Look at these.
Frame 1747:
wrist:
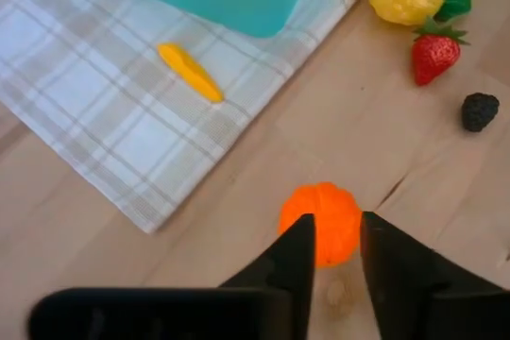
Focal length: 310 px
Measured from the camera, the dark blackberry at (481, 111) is 20.9 cm away.
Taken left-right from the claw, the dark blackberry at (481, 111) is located 11.3 cm to the right.
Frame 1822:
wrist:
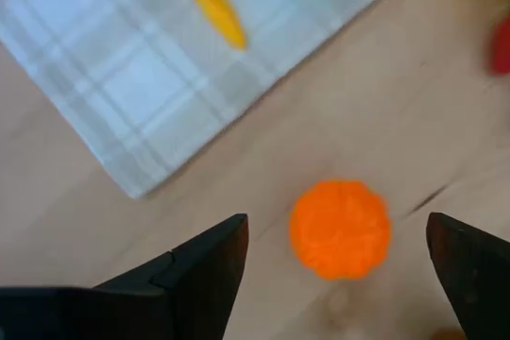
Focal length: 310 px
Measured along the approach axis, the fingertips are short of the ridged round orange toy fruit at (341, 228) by 2.3 cm.
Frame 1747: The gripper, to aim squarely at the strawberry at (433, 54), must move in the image up.
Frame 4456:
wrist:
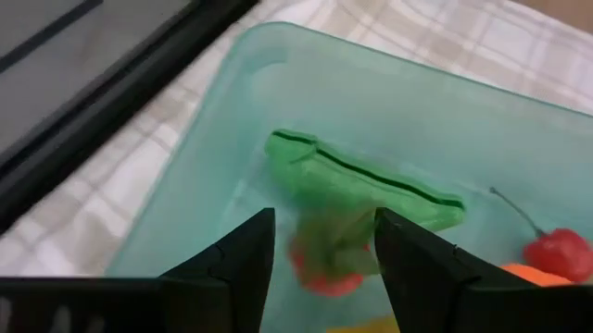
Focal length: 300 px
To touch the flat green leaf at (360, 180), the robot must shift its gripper 1.8 cm to the right, 0.4 cm up and 2.9 cm forward.
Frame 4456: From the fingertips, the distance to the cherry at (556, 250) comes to 11.4 cm.
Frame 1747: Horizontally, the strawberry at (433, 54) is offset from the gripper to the right.
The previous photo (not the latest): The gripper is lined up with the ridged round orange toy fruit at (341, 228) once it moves 0.7 cm to the right and 1.4 cm down.
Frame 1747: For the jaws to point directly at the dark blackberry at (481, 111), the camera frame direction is up.
